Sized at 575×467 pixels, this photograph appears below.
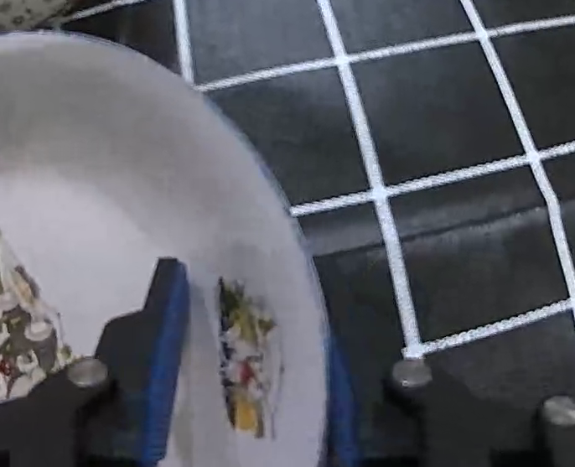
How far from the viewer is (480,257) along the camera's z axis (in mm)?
143

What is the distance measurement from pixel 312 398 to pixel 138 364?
0.112 ft

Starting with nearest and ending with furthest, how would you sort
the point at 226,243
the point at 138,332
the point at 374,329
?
the point at 138,332, the point at 226,243, the point at 374,329

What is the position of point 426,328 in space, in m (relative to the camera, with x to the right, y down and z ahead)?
(0.039, 0.027, 0.140)

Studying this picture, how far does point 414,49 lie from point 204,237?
0.098 meters

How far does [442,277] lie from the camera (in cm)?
14.3

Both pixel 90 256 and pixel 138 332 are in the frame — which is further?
pixel 90 256

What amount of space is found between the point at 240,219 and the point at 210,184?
0.012 meters

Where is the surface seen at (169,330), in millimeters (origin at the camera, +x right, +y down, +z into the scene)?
(-22, 19, 96)

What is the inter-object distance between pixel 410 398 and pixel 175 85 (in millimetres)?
84

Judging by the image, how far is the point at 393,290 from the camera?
0.471 feet

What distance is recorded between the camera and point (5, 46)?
12.4 cm

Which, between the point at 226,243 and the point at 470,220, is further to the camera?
the point at 470,220

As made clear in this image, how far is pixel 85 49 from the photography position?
0.120m

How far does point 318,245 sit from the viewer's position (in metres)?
0.149

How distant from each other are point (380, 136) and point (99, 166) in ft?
0.277

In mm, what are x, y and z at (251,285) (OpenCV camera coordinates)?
(-8, 11, 112)

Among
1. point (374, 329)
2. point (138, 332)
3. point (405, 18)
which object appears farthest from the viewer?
point (405, 18)

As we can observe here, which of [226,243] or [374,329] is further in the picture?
[374,329]

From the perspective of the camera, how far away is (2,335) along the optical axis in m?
0.134

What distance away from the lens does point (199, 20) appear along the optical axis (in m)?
0.171

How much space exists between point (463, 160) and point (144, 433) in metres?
0.121

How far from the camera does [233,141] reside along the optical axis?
4.30 inches
